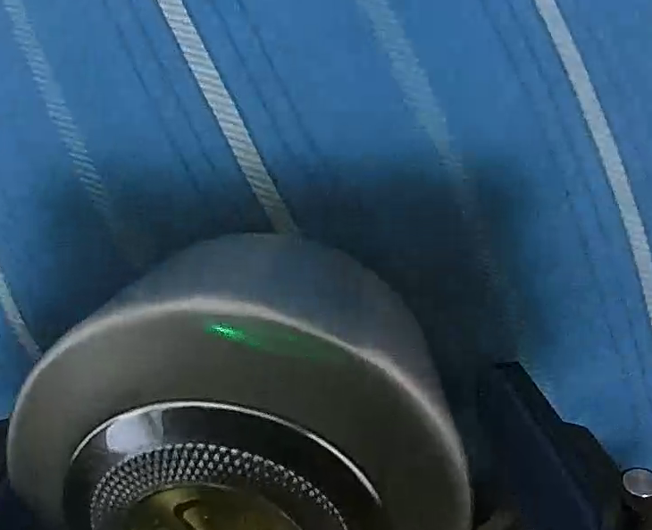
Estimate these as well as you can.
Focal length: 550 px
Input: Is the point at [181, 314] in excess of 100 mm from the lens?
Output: No.
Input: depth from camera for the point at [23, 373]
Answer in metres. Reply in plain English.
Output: The point at [23, 373] is at a depth of 0.116 m.
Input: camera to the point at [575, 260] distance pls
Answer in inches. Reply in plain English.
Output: The z-distance from the camera to the point at [575, 260] is 4.2 in.
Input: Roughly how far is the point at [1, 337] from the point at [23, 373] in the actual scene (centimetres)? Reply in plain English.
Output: The vector from the point at [1, 337] to the point at [23, 373] has a length of 1.0 cm.
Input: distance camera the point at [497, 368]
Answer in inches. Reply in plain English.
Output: The range from the camera to the point at [497, 368] is 4.1 in.
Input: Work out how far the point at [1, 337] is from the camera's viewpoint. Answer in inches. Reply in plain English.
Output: The point at [1, 337] is at a depth of 4.5 in.
